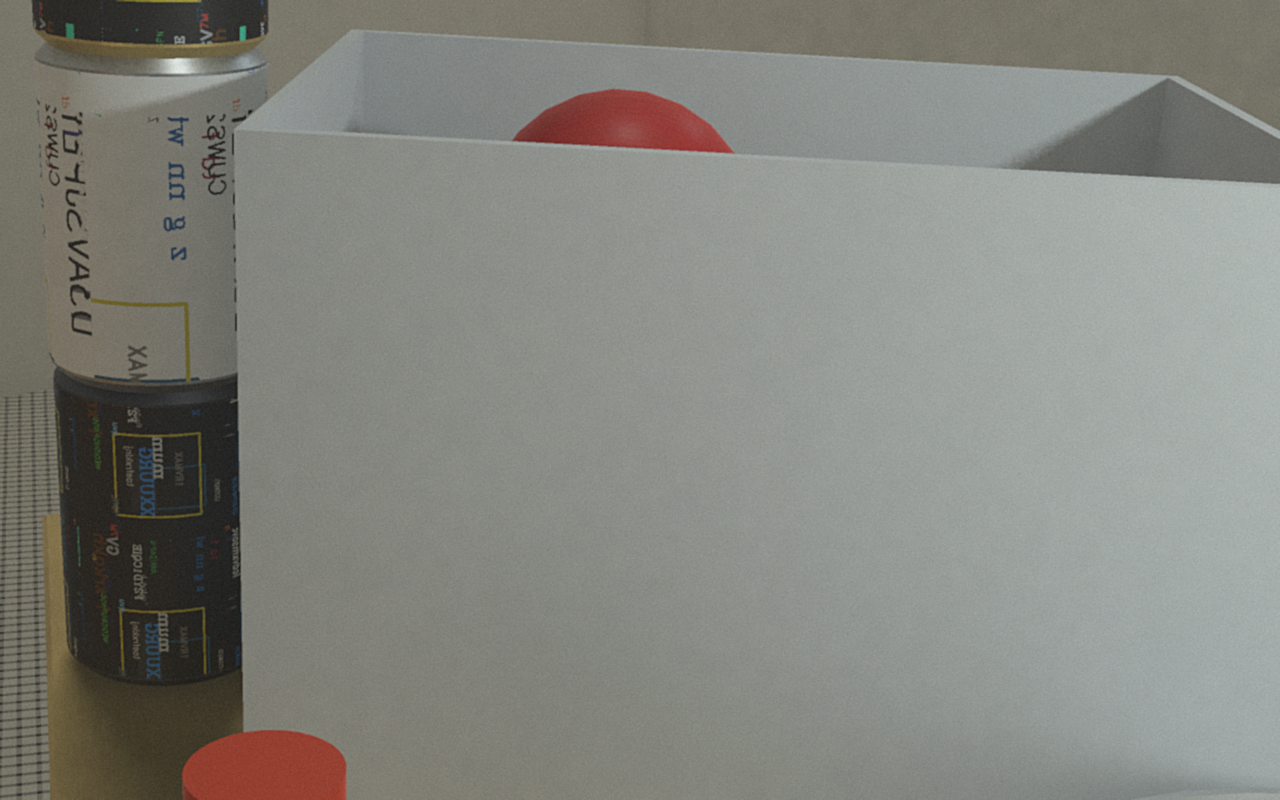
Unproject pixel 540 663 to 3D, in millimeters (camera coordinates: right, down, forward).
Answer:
(-28, 74, 509)

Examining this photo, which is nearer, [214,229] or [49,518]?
[214,229]

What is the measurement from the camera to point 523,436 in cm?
48.6

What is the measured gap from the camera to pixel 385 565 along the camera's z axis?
1.636ft

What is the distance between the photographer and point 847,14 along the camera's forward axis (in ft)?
12.648

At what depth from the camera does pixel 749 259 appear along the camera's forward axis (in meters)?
0.471

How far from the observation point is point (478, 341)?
1.568 feet

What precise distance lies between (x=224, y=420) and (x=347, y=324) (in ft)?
0.488

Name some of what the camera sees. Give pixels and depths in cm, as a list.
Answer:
- can (142, 215): 57.1 cm

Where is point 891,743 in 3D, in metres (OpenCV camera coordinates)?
(0.072, 0.099, 0.517)

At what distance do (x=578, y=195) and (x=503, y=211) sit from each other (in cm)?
2.0

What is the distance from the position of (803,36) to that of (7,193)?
1.714 m

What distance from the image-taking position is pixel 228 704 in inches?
24.55

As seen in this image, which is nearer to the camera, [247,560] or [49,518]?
[247,560]

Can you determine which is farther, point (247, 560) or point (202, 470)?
point (202, 470)

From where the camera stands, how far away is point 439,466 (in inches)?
19.26

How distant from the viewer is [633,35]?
13.956ft

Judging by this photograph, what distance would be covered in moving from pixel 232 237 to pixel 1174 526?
0.308 metres
